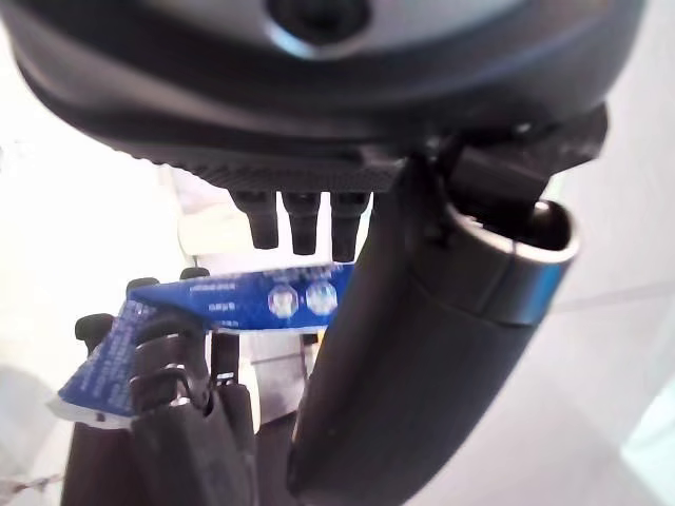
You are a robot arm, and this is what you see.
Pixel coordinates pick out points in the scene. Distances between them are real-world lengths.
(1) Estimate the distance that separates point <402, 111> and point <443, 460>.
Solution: Approx. 0.077 m.
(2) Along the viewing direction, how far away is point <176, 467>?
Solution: Approx. 0.120 m.
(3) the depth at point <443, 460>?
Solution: Approx. 0.076 m.
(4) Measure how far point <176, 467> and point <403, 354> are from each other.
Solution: Approx. 0.109 m.
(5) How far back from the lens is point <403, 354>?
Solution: Approx. 0.065 m.
